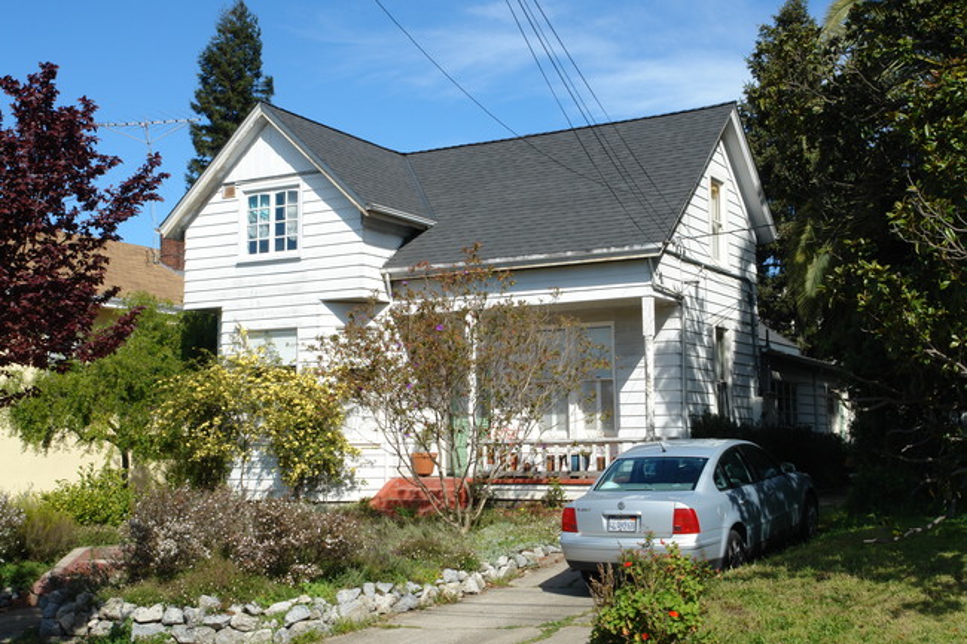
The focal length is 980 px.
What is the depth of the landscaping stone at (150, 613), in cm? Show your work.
Edges: (131, 614), (164, 612)
Actual size ≈ 31.3 cm
Size in the image = √((164 − 131)² + (614 − 612)²) = 33 px
Depth = focal length × actual size / size in the image = 980 × 31.3 / 33 = 929.5 cm
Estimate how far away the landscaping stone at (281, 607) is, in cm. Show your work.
Edges: (264, 610), (294, 604)
Actual size ≈ 29.4 cm
Size in the image = √((294 − 264)² + (610 − 604)²) = 31 px
Depth = focal length × actual size / size in the image = 980 × 29.4 / 31 = 929.4 cm
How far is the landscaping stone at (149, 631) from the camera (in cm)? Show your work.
Edges: (131, 632), (165, 632)
Actual size ≈ 32.4 cm
Size in the image = 165 − 131 = 34 px
Depth = focal length × actual size / size in the image = 980 × 32.4 / 34 = 933.9 cm
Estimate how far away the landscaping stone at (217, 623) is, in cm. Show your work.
Edges: (202, 622), (229, 621)
Actual size ≈ 26.2 cm
Size in the image = √((229 − 202)² + (622 − 621)²) = 27 px
Depth = focal length × actual size / size in the image = 980 × 26.2 / 27 = 951.0 cm
